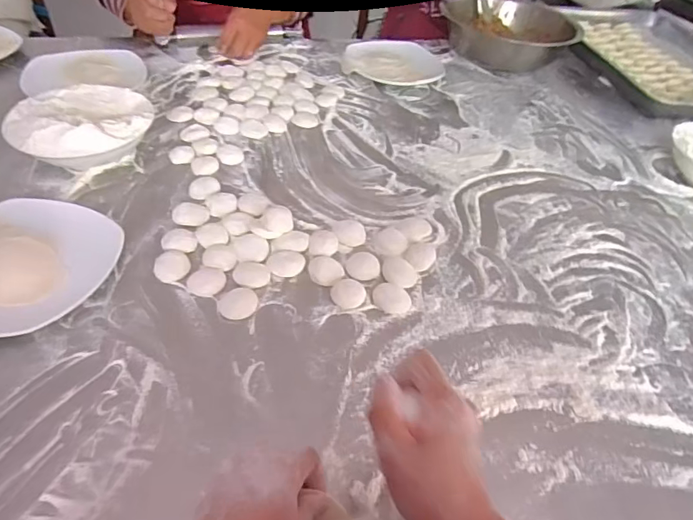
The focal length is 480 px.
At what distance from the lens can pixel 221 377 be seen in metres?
0.440

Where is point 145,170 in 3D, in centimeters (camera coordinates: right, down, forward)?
(-27.1, -12.0, 64.6)

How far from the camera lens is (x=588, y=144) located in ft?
2.716

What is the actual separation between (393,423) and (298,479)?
0.246 ft

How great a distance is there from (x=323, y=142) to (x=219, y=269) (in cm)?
30.7

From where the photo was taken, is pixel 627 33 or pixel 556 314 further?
pixel 627 33

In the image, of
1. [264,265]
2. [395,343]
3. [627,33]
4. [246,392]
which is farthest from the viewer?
[627,33]

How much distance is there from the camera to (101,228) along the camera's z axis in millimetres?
531

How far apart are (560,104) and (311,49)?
51.4 centimetres

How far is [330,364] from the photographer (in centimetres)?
46.2

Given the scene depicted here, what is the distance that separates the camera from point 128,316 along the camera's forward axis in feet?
1.580

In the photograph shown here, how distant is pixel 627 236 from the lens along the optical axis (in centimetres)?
65.5

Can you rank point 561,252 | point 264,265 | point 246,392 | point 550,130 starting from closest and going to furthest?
point 246,392
point 264,265
point 561,252
point 550,130

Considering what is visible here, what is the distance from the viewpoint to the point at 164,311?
490 millimetres

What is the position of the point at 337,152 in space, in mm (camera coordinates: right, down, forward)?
(-13, -163, 727)

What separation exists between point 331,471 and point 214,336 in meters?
0.173

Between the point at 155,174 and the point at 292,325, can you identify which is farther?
the point at 155,174

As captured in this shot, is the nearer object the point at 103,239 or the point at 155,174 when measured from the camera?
the point at 103,239

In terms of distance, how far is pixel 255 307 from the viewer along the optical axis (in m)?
0.500

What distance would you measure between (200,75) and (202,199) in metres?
0.362

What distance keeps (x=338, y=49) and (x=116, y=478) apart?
92.5cm

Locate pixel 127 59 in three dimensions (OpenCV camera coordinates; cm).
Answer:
(-37.3, -34.2, 81.9)

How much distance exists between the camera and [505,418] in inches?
17.48
